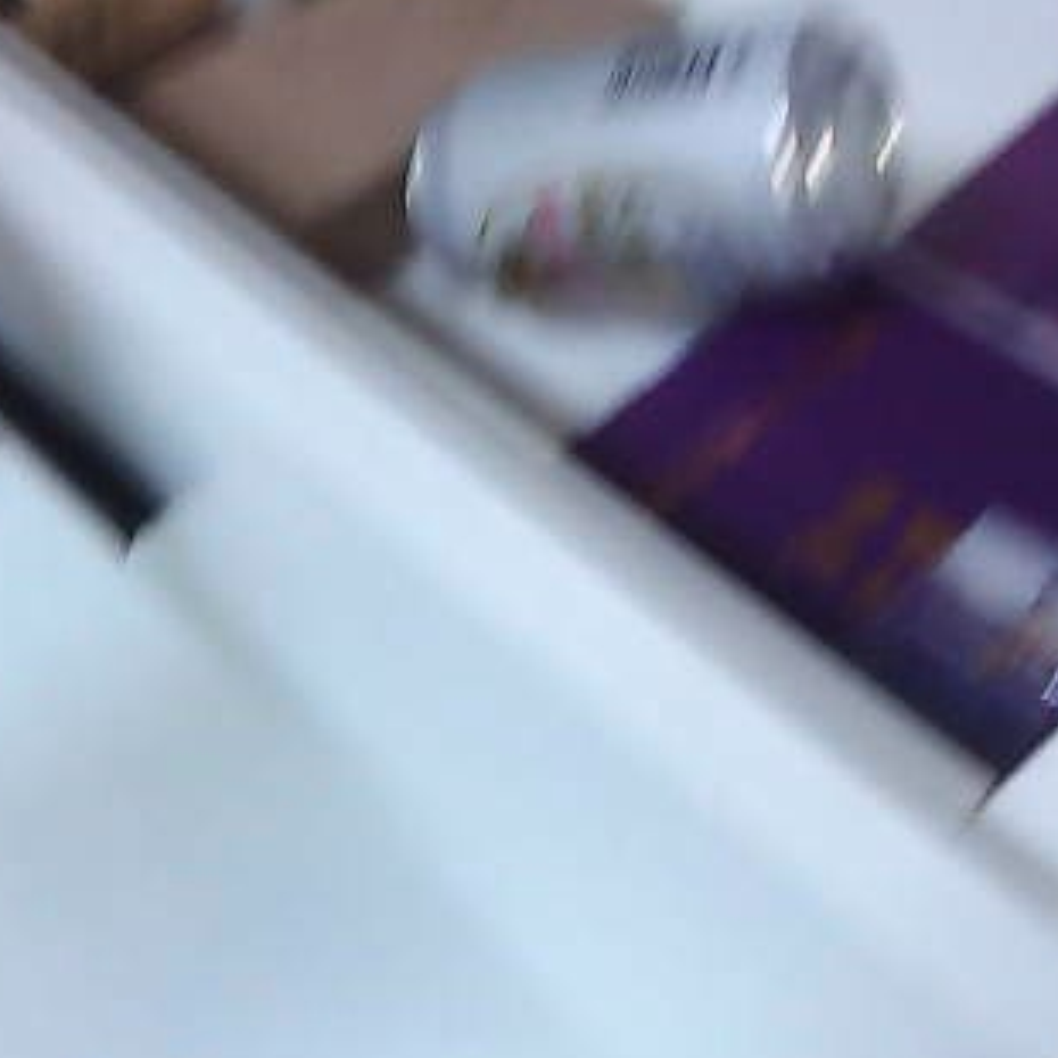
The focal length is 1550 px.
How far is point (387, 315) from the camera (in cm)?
43.3
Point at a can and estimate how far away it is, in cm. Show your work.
Position in the image: (704, 165)
Opposite edges: (406, 197), (898, 141)
Apparent span = sqrt((898 - 406)^2 + (197 - 141)^2) = 495 px
Actual span: about 12.3 cm
Distance = focal length * actual span / apparent span = 1550 * 12.3 / 495 = 38.5 cm
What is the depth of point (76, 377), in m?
0.362
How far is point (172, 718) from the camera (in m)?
0.575
